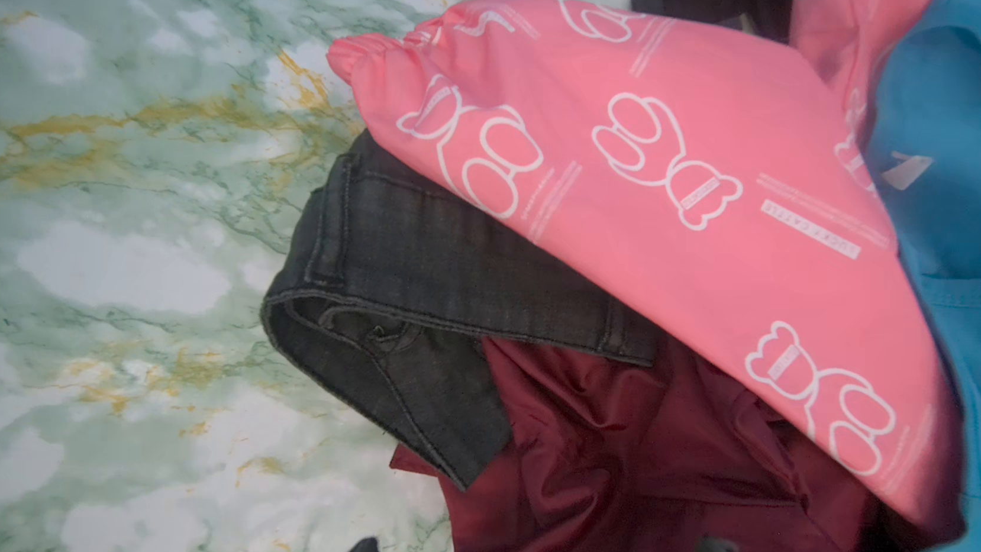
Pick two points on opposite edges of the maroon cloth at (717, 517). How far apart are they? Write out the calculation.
Actual span ≈ 19.8 cm
Endpoints: (450, 517), (878, 517)
Apparent span = 878 - 450 = 428 px
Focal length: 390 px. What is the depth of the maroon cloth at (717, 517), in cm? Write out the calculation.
Depth = focal length · actual span / apparent span = 390 · 19.8 / 428 = 18.0 cm
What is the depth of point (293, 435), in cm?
21.7
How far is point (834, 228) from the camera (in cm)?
16.9
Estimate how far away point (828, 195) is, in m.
0.171
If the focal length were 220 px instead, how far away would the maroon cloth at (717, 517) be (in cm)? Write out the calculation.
Depth = focal length · actual span / apparent span = 220 · 19.8 / 428 = 10.2 cm
